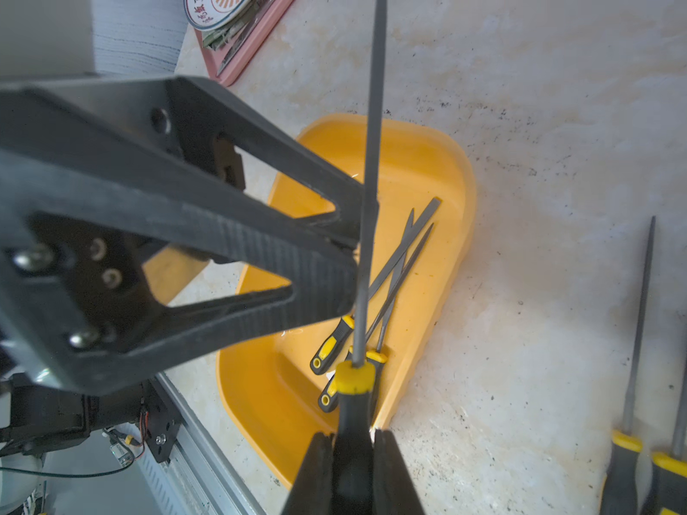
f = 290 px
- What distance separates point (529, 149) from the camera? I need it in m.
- The depth is 0.201 metres.
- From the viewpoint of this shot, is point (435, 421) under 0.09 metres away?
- No
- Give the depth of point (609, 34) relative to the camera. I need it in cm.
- The depth is 18.6 centimetres.
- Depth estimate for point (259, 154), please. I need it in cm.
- About 10.0 centimetres from the camera.
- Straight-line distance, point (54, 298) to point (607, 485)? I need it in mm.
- It comes to 245 millimetres.
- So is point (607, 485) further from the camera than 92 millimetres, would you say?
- Yes
